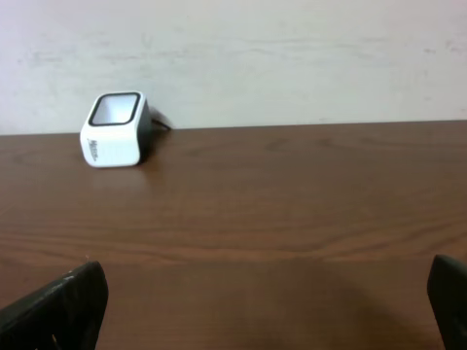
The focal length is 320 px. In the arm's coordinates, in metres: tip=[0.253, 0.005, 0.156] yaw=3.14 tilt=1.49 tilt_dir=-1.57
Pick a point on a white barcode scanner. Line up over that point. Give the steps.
White barcode scanner: pixel (116, 130)
Spot straight below the gripper: below the image
Offset right in the image ≈ -0.225 m
Offset up in the image ≈ 0.378 m
Image right, in the arm's axes = (cos(yaw), sin(yaw)) = (cos(3.14), sin(3.14)) = (-1.000, 0.002)
Image up, in the arm's axes = (-sin(yaw), cos(yaw)) = (-0.002, -1.000)
Move = offset right · image right + offset up · image up = -0.225 · (-1.000, 0.002) + 0.378 · (-0.002, -1.000) = (0.224, -0.378) m
Target = tip + move = (0.253, 0.005) + (0.224, -0.378) = (0.477, -0.373) m
Length of the move = √(0.224² + (-0.378)²) = 0.439 m
Lined up before the move (within 0.02 m)? 0.439 ≥ 0.02, so no
